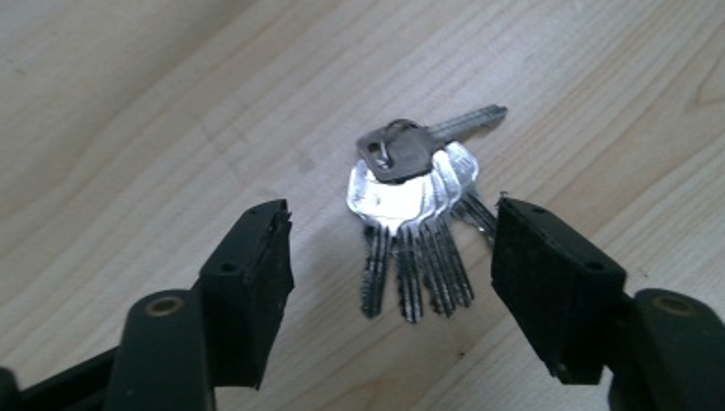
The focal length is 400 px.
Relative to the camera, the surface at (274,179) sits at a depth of 13.5 centimeters.
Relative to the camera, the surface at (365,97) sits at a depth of 13.9 centimeters.
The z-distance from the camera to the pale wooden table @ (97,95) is 14.0 centimeters.
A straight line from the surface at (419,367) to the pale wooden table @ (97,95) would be 14.5 centimeters long.
